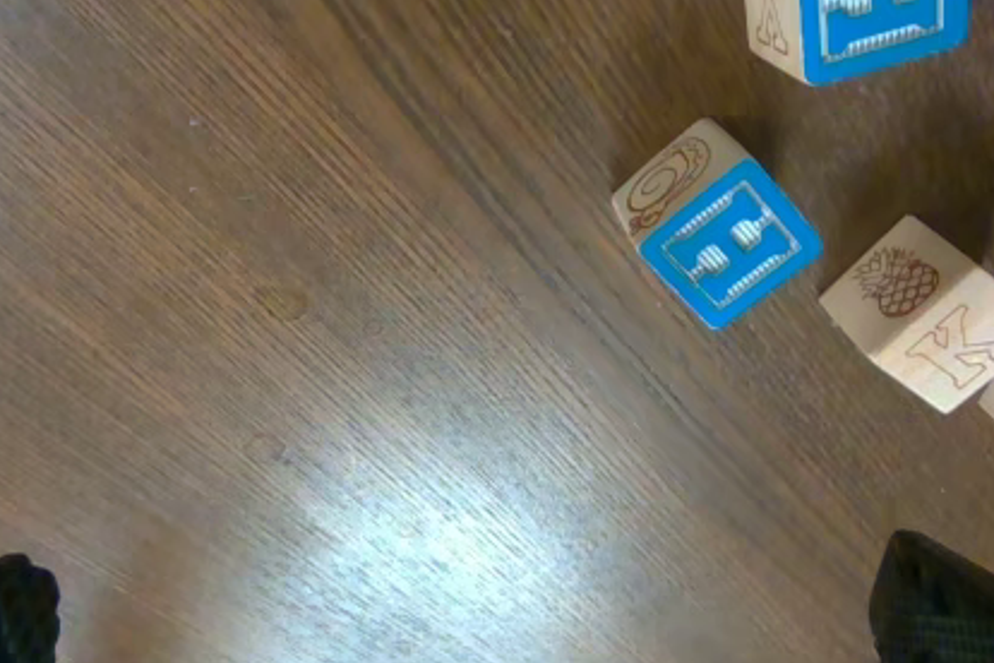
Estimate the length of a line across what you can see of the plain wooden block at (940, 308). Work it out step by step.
True size ≈ 2.9 cm
Endpoints: (888, 371), (976, 265)
Size in the image = sqrt((976 - 888)^2 + (371 - 265)^2) = 138 px
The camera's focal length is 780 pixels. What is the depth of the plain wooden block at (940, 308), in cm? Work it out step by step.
Distance = focal length * true size / size in the image = 780 * 2.9 / 138 = 16.4 cm
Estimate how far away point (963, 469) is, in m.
0.236
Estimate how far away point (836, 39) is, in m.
0.144
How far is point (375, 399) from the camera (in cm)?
22.3
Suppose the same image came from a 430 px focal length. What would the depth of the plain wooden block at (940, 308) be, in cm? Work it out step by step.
Distance = focal length * true size / size in the image = 430 * 2.9 / 138 = 9.0 cm
